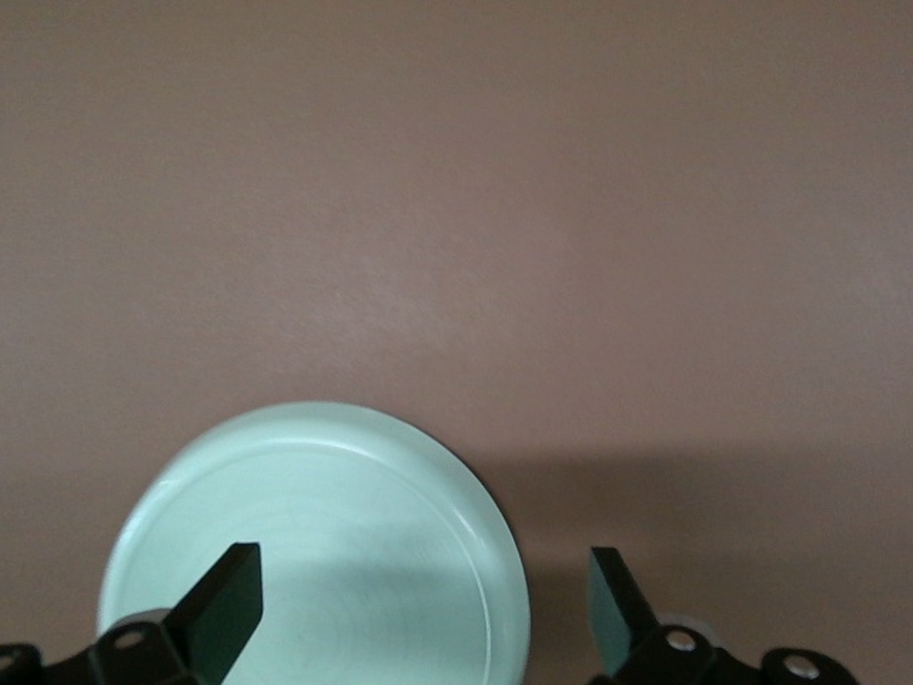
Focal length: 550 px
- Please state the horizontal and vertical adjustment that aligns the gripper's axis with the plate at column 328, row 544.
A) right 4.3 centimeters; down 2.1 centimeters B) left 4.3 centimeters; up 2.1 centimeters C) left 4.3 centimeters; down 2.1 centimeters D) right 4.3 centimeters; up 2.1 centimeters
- C
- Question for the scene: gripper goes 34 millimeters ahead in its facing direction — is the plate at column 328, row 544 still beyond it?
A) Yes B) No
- A
